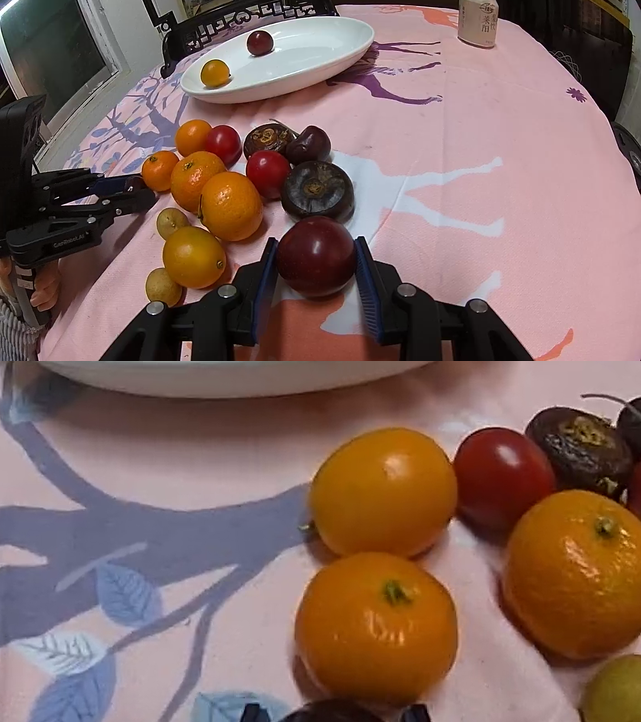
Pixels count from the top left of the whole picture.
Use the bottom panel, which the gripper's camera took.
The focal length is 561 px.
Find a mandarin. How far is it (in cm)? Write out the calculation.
Pixel: (378, 629)
Edge pixels: (296, 612), (458, 645)
Apparent size = √((458 − 296)² + (645 − 612)²) = 165 px
Real size ≈ 3.7 cm
Depth = focal length × real size / apparent size = 561 × 3.7 / 165 = 12.6 cm
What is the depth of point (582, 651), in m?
0.130
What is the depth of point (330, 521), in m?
0.144
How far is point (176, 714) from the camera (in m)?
0.129
